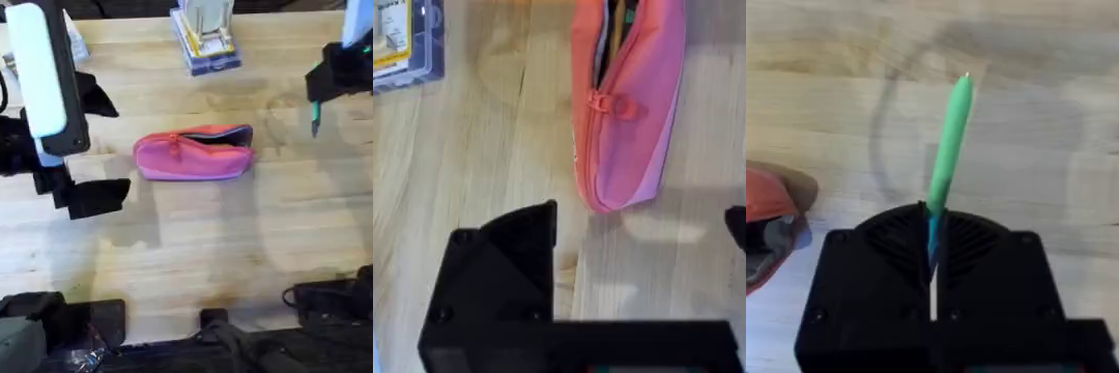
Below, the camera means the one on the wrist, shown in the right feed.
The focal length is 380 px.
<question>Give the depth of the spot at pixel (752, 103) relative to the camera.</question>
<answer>30.8 cm</answer>
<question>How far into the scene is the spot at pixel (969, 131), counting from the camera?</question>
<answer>31.0 cm</answer>
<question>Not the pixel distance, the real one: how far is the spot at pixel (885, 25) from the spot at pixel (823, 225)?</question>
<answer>17.6 cm</answer>
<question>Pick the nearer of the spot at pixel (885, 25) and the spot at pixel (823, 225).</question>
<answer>the spot at pixel (885, 25)</answer>
